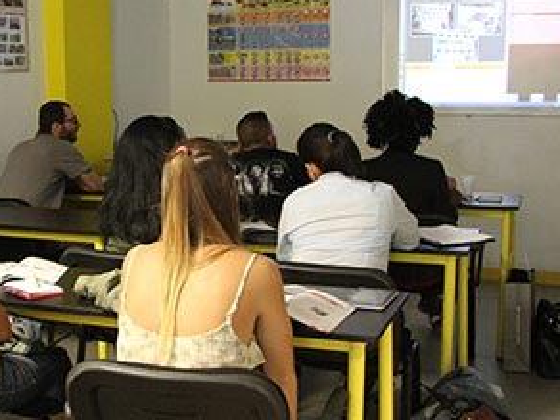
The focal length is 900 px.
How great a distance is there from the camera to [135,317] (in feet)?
6.65

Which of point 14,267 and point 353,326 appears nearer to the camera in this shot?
point 353,326

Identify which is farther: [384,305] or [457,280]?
[457,280]

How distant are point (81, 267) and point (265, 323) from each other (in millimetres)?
1055

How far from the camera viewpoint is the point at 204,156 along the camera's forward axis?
6.66 feet

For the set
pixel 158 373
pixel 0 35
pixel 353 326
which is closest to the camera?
pixel 158 373

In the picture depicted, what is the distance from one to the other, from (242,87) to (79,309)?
4.35 meters

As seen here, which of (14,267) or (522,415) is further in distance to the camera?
(522,415)

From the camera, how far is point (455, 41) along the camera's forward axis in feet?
19.7

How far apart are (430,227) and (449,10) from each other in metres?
2.54

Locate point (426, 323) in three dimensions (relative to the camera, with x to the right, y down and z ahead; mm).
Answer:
(785, 611, 4996)

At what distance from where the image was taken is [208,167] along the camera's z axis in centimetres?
202

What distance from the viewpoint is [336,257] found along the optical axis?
3074 millimetres

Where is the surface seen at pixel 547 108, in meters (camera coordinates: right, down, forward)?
(1.67, -0.64, 5.87)

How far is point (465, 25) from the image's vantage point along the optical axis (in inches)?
235

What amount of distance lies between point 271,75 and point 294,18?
1.43ft

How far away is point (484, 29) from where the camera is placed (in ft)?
19.5

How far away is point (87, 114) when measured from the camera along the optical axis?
5.55 meters

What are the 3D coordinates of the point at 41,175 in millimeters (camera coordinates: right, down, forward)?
(-1284, -186, 4739)

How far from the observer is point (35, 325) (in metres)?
3.32

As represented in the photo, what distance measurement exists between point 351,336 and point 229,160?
1.67ft

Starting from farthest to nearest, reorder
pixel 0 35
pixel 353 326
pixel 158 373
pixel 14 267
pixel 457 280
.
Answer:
pixel 0 35 → pixel 457 280 → pixel 14 267 → pixel 353 326 → pixel 158 373

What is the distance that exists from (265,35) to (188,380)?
4.93 m
